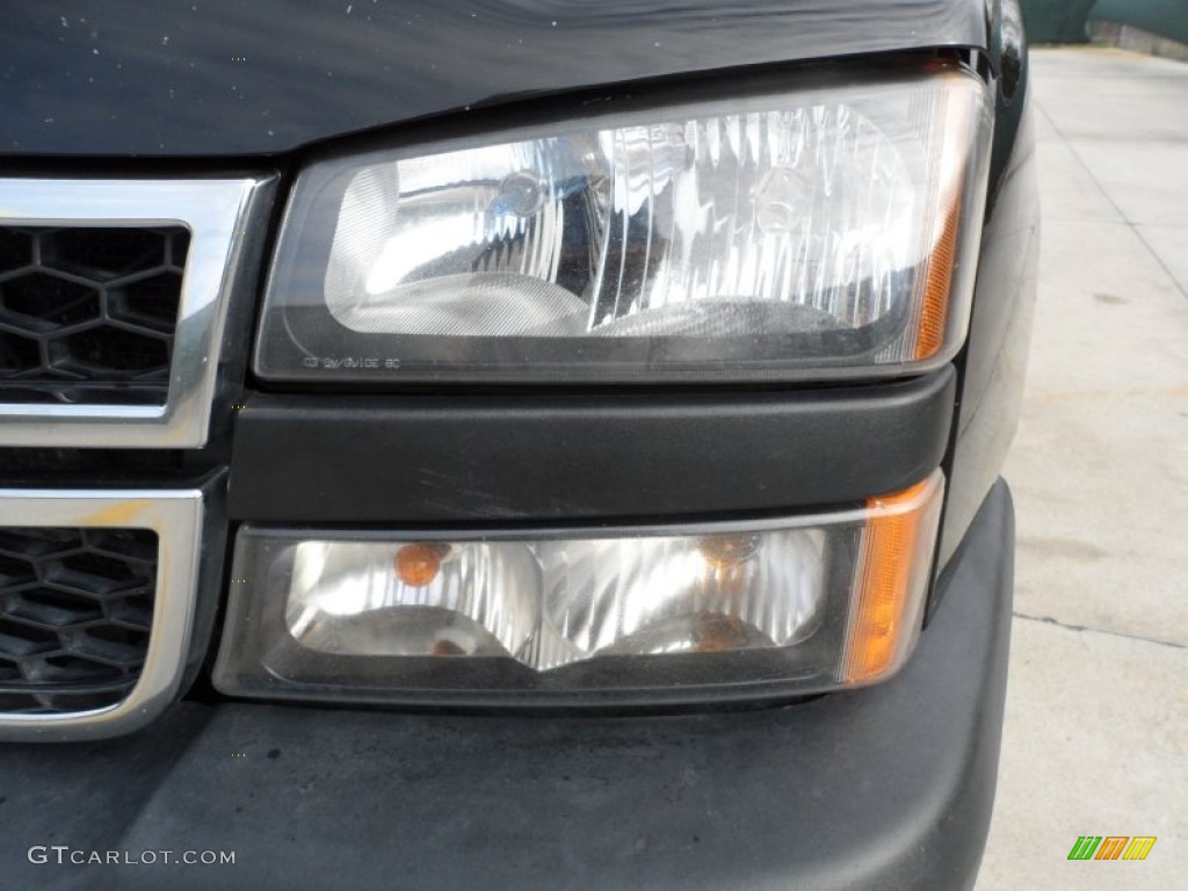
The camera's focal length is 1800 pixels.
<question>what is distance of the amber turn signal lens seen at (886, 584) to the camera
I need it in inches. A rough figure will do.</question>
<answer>46 inches</answer>
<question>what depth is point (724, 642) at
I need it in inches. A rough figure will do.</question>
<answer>47 inches</answer>
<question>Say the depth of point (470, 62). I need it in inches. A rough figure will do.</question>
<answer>42 inches</answer>
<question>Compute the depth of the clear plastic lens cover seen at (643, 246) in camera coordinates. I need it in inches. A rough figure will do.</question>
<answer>44 inches</answer>
